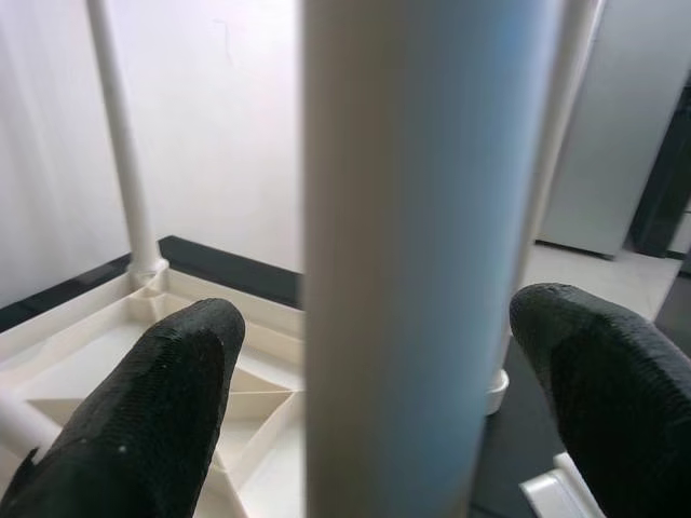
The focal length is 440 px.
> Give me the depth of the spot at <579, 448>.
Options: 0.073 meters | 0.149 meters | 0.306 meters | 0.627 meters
0.073 meters
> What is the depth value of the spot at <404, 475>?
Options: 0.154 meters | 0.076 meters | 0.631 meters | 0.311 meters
0.076 meters
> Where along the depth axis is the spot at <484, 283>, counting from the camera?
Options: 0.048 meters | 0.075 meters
0.075 meters
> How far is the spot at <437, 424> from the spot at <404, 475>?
0.011 meters
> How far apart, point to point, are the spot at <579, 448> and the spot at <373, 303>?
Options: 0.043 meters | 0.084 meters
0.043 meters
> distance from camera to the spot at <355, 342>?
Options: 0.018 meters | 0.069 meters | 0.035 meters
0.069 meters
